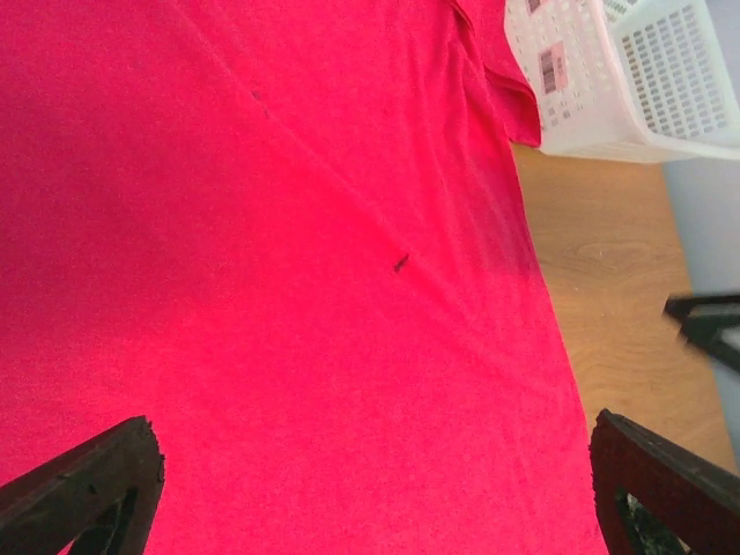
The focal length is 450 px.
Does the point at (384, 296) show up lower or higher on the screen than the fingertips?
higher

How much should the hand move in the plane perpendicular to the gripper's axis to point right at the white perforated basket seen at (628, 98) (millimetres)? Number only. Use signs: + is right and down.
(197, -53)

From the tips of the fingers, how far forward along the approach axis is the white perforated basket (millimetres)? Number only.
303

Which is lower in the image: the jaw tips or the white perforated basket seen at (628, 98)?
the jaw tips

